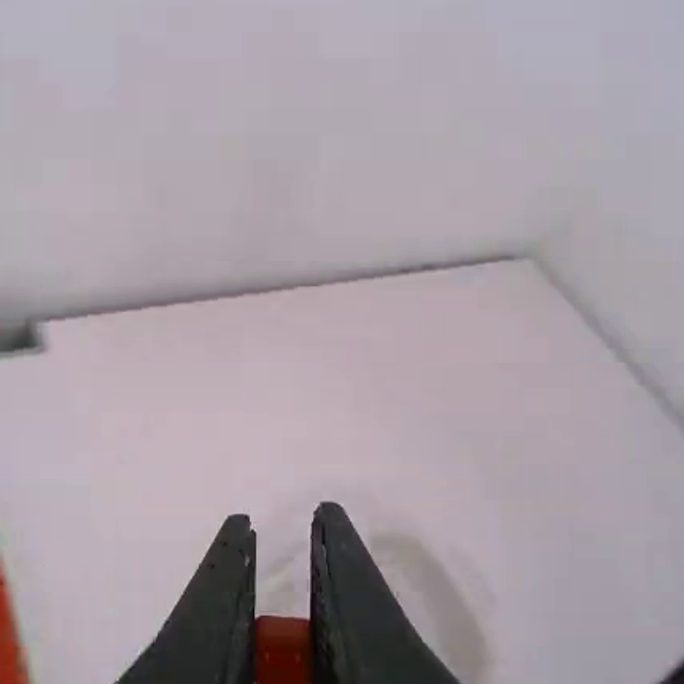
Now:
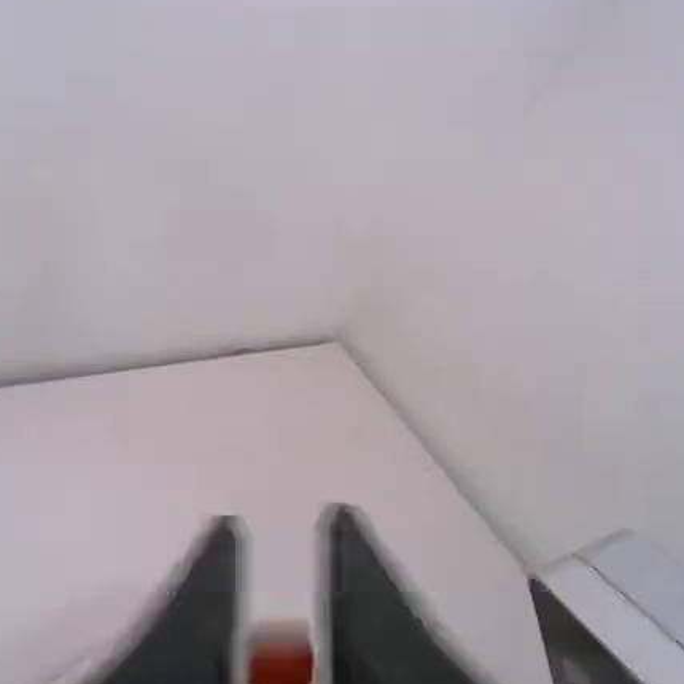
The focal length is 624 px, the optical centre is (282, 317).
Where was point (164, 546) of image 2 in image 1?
[372, 453]
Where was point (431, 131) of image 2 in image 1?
[665, 6]
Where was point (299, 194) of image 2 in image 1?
[507, 93]
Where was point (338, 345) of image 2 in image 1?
[530, 263]
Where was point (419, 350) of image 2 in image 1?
[628, 265]
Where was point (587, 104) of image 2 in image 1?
out of view
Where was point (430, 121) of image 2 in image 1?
out of view
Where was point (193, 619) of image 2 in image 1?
on the gripper
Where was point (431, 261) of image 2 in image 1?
[649, 164]
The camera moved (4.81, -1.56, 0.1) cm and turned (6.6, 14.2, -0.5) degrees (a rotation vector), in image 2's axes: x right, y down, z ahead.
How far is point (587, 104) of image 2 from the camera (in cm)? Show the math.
Match in image 1: out of view, so can't triangulate
Depth ≈ 79.7 cm
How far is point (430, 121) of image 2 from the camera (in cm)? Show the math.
Match in image 1: out of view, so can't triangulate
Depth ≈ 75.4 cm
